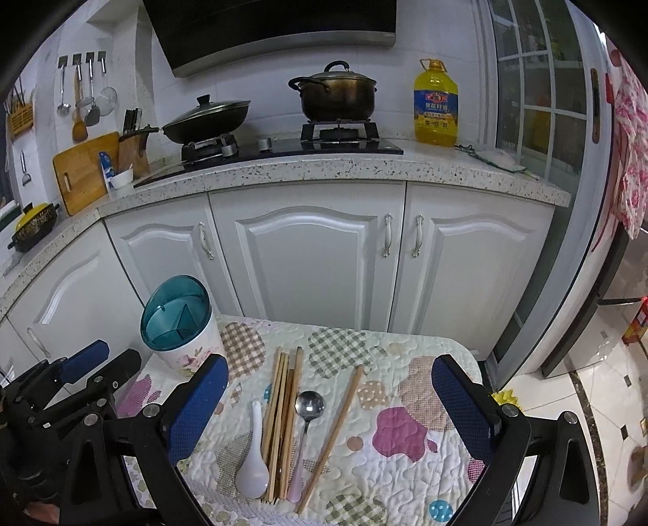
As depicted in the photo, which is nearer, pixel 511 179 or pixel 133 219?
pixel 511 179

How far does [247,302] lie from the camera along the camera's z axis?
0.71 metres

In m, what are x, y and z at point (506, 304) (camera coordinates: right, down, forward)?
(0.573, 0.056, 0.647)

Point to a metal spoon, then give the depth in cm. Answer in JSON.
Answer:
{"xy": [308, 416], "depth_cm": 30.5}

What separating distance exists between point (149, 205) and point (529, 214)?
983 mm

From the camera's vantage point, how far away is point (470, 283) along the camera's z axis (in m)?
0.61

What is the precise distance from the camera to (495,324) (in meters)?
0.70

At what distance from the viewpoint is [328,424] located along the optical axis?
0.987 ft

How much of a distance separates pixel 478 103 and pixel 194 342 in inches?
48.72

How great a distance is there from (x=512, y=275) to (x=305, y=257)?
1.934 feet

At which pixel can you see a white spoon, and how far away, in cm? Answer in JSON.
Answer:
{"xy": [252, 453], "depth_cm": 25.6}

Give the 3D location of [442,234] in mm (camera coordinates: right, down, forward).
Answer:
(268, -121, 526)

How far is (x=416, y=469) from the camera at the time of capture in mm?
235

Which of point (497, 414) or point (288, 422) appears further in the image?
point (288, 422)

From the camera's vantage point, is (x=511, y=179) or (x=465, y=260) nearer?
(x=511, y=179)

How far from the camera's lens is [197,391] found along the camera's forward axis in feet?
0.27

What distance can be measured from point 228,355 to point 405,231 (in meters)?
0.45

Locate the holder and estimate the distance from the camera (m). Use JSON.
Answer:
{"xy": [178, 320], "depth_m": 0.354}

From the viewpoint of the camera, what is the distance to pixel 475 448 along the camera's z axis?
6.3 centimetres

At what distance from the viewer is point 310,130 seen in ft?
2.15
